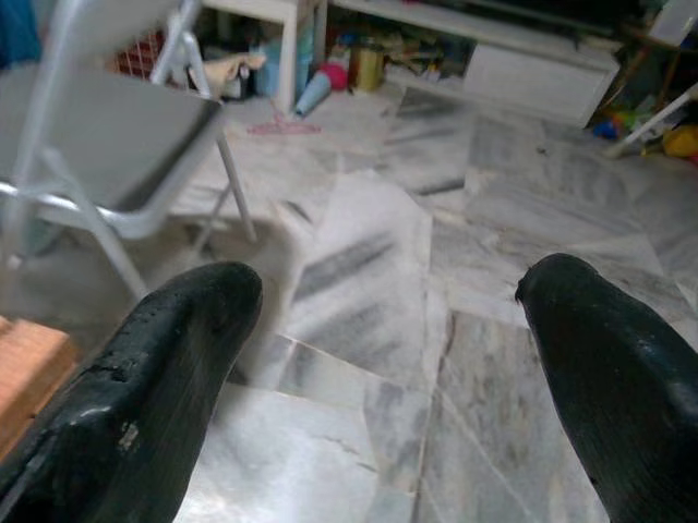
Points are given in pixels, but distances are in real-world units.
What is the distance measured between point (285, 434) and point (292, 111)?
1.212 m

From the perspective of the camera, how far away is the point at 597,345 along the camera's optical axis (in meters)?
0.074

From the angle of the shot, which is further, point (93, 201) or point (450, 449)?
point (450, 449)

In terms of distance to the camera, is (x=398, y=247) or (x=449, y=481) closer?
(x=449, y=481)

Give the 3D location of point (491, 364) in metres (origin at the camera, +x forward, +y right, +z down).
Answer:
(0.991, 0.316, 0.243)

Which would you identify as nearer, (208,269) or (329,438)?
(208,269)

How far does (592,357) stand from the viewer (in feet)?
0.247

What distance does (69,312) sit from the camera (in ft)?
2.995

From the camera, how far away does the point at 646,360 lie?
6.4cm

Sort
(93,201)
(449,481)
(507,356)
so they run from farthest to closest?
(507,356) → (449,481) → (93,201)

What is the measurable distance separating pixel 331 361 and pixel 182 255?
0.452 m

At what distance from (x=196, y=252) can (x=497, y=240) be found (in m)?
0.839

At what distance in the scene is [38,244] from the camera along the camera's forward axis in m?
1.026

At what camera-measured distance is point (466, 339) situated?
3.376 ft

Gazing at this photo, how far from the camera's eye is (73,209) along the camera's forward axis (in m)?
0.577

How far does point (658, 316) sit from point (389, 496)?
0.811 meters

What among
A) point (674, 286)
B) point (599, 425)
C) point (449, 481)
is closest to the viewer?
point (599, 425)

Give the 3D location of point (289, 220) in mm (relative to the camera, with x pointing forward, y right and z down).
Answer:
(1227, -165, -96)

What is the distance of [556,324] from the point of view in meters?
0.087

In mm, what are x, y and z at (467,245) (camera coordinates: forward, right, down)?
(1264, 334, -28)

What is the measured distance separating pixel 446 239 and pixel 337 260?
340mm

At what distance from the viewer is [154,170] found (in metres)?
0.648

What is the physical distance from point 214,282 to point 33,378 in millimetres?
701
